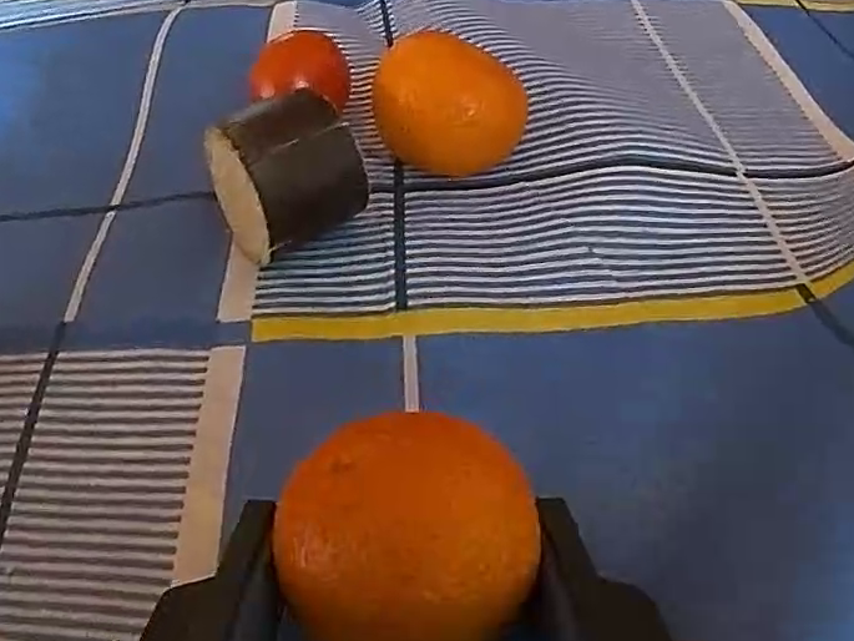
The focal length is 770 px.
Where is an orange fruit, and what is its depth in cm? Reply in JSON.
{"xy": [408, 545], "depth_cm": 9.5}
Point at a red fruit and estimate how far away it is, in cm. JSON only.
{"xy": [311, 61], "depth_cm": 20.0}
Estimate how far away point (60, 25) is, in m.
0.250
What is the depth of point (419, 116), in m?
0.179
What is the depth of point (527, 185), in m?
0.191
